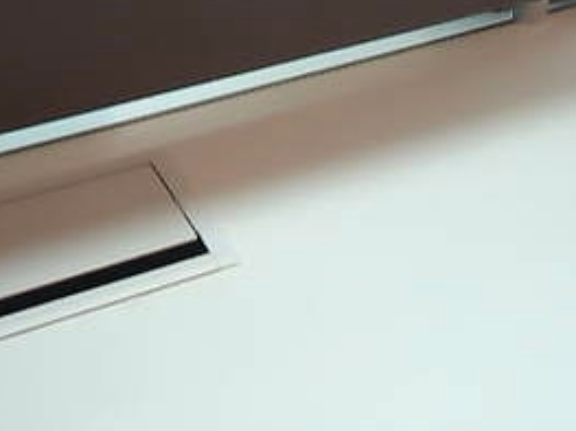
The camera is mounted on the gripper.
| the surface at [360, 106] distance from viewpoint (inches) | 25.3 |
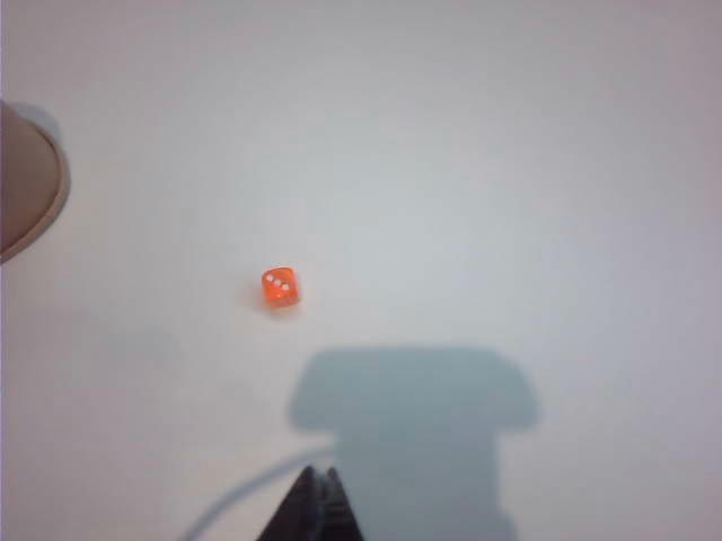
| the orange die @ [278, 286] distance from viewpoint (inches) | 7.4 |
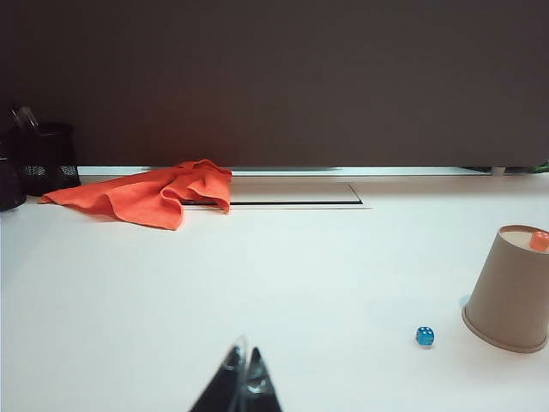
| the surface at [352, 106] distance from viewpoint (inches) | 26.7 |
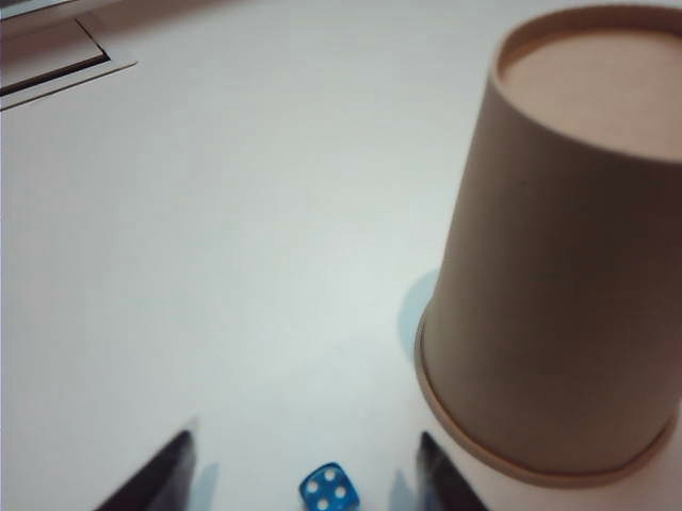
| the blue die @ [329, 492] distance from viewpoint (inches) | 4.5 |
